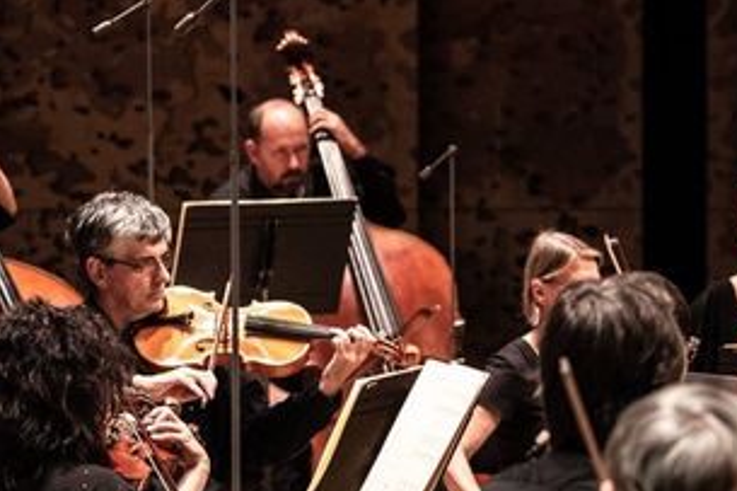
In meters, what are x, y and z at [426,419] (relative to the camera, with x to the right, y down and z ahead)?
(0.11, 0.33, 7.19)

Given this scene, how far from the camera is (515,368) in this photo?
873cm

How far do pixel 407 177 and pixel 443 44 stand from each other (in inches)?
27.6

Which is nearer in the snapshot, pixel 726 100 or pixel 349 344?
pixel 349 344

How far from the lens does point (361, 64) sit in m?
12.5

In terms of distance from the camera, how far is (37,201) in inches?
492

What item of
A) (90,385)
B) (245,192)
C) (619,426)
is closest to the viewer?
(619,426)

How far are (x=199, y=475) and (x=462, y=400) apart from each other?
1.77 feet

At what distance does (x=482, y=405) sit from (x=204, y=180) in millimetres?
3954

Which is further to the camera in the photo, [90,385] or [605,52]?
[605,52]

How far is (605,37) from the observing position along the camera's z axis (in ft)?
42.1

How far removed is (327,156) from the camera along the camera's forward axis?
11.0m

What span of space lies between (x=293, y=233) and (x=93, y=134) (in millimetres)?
3354

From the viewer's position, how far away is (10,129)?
1247 centimetres

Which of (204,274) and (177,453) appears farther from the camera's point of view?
(204,274)

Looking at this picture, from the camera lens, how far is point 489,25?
1289cm

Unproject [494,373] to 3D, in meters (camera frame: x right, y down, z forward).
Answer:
(0.29, 0.29, 8.72)

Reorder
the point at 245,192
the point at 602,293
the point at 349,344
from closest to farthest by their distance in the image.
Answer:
the point at 602,293
the point at 349,344
the point at 245,192

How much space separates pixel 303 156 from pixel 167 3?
1.63 meters

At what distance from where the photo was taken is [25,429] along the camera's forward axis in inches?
248

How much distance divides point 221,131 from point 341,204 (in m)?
3.32

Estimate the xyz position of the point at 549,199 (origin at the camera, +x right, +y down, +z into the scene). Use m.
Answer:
(0.61, -0.15, 12.87)

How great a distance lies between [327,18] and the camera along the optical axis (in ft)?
41.0
